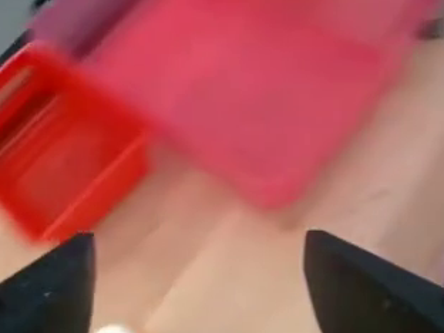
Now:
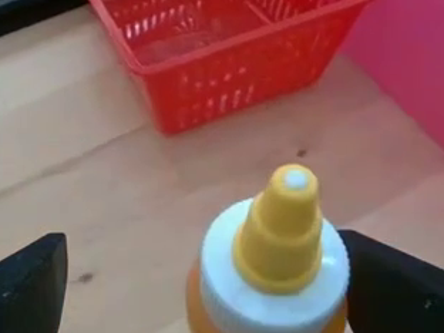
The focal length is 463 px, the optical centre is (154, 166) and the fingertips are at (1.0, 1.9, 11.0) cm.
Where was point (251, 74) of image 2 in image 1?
[106, 197]
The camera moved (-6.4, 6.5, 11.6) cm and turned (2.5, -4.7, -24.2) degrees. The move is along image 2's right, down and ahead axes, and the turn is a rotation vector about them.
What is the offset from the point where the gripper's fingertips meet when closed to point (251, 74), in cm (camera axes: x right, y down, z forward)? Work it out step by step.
Same point in image 1: (106, 197)
Lens distortion: small
Without the rotation = (106, 197) rotated by (-2.5, 4.7, 24.2) degrees = (130, 202)
Shift in y = 202 - 74 = 128 px
Pixels from centre = 202 - 166 = 36 px
Depth = (focal length * move down - pixels from centre * move ahead) / shift = (463 * 6.5 - 36 * 11.6) / 128 = (3009.5 - 417.6) / 128 = 2591.9 / 128 = 20.2 cm
Right of the camera = (x - centre x) * depth / focal length = (251 - 154) * 20.2 / 463 = 4.2 cm
Down from the camera = (y - centre y) * depth / focal length = (74 - 166) * 20.2 / 463 = -4.0 cm
From the fingertips = (right, down, depth) - fingertips = (4.2, -4.0, 20.2) - (1.0, 1.9, 11.0) = (3.2, -5.9, 9.2) cm
Between the fingers? no
